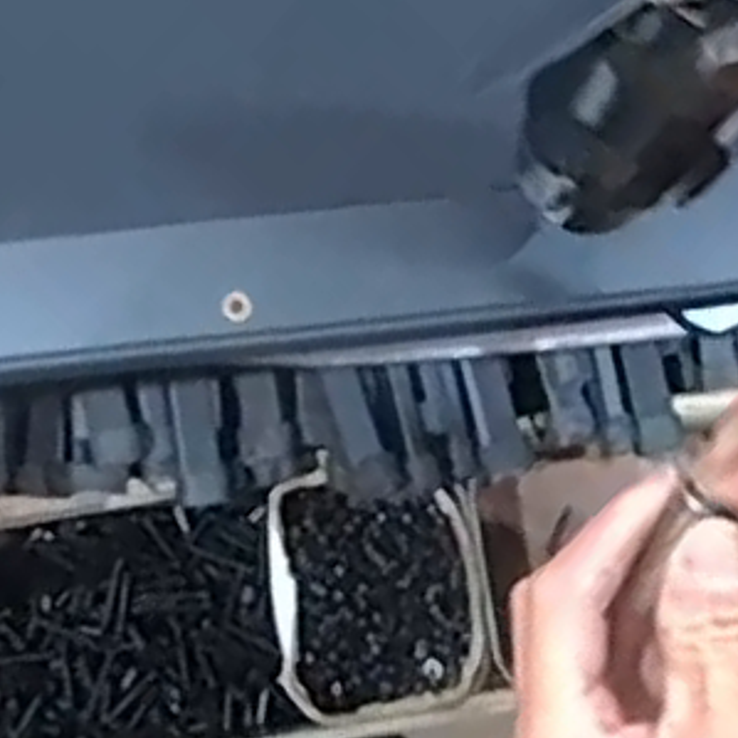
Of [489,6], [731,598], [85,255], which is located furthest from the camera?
[489,6]

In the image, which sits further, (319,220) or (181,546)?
(181,546)

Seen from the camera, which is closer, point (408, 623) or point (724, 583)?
point (724, 583)

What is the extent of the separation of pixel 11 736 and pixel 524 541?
285 mm

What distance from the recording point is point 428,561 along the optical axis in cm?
74.5

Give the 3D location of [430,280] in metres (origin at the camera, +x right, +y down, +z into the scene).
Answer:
(0.021, -0.031, 0.493)

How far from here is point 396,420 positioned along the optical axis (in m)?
0.683

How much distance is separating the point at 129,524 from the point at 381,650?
146mm

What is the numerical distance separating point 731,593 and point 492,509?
0.426 metres

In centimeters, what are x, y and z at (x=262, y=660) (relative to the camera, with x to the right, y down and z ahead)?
(-5.4, 14.8, 74.3)

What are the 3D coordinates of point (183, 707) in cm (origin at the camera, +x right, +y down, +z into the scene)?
(-9.5, 17.2, 74.5)

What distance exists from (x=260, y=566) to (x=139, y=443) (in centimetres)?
10.4

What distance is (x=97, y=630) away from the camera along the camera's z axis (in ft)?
2.474

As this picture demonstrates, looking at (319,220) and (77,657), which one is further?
(77,657)

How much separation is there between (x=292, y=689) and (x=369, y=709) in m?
0.039

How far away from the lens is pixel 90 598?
75.7cm

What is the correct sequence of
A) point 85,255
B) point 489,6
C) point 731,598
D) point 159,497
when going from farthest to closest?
point 159,497
point 489,6
point 85,255
point 731,598

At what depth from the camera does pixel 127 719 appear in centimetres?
74.7

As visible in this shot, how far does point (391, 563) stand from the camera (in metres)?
0.748

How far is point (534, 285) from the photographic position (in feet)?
1.609

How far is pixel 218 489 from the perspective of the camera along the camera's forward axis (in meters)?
0.699

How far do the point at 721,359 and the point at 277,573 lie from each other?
0.875 ft

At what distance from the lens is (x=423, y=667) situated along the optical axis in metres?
0.738
